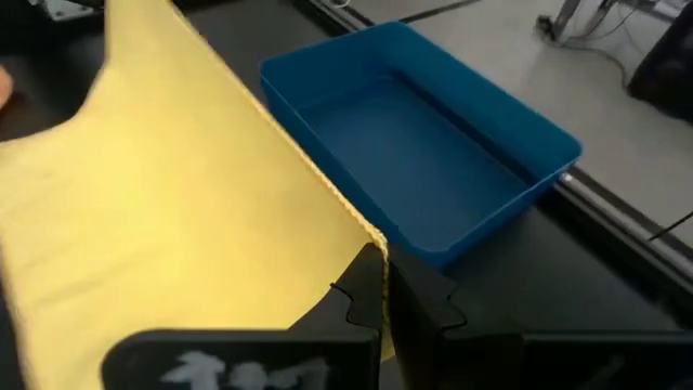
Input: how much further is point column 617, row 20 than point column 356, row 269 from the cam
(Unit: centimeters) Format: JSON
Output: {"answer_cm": 211.2}
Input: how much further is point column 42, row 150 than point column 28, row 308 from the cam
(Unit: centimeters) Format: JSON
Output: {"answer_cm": 8.2}
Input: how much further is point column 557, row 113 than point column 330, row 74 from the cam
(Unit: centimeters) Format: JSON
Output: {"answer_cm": 139.5}
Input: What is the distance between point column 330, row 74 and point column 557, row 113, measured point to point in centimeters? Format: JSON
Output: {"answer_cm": 179.8}
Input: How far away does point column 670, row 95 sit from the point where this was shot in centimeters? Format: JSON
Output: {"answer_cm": 175.0}
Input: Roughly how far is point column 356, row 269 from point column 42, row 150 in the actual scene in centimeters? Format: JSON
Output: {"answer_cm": 39.6}
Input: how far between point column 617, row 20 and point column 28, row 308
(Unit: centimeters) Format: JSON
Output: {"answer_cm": 299.6}
